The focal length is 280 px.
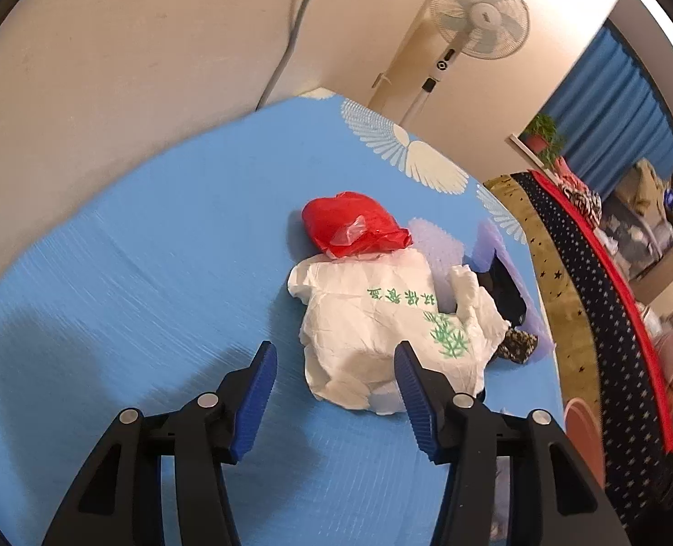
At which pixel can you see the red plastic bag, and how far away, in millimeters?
(352, 222), 175 millimeters

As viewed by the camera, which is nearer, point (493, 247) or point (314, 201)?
point (314, 201)

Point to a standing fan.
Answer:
(478,21)

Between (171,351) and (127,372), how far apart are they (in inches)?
0.98

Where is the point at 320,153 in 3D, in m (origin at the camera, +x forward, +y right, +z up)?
(0.290, -0.018, 0.132)

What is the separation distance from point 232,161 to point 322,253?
111mm

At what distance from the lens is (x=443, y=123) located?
1.284 m

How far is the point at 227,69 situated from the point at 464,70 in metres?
1.409

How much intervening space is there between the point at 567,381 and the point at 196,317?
62.1 centimetres

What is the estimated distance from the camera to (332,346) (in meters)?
0.124

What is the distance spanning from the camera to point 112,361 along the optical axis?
9.2 cm

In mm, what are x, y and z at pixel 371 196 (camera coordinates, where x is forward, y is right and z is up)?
(282, 36, 80)

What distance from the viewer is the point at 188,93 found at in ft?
0.557

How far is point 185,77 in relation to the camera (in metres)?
0.151

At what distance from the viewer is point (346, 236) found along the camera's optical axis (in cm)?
16.9

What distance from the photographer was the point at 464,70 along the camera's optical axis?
1.035 m

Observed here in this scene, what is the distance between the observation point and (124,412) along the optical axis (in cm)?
6.0

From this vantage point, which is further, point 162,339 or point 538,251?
point 538,251
